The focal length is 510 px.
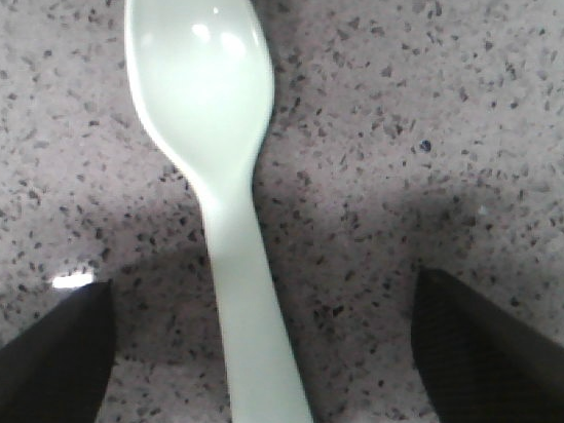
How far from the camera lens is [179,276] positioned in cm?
13.0

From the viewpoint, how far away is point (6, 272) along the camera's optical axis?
0.419ft

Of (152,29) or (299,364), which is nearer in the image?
(152,29)

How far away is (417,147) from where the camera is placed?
0.13 m

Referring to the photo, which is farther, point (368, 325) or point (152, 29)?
point (368, 325)

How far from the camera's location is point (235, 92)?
0.12m

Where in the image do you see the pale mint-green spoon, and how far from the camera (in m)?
[212, 101], 0.116 m

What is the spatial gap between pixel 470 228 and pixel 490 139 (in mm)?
24

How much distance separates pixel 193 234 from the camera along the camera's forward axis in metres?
0.13

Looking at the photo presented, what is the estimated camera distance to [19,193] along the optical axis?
0.412 ft

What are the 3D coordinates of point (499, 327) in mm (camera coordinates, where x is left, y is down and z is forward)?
(-39, 20, 95)

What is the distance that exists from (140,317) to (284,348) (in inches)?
1.48

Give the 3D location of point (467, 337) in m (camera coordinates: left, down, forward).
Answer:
(-0.034, 0.023, 0.097)

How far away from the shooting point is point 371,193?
0.433 ft

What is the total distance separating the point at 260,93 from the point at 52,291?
7.2 centimetres

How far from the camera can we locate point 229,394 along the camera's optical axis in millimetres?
134

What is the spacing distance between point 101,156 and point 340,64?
2.54 inches
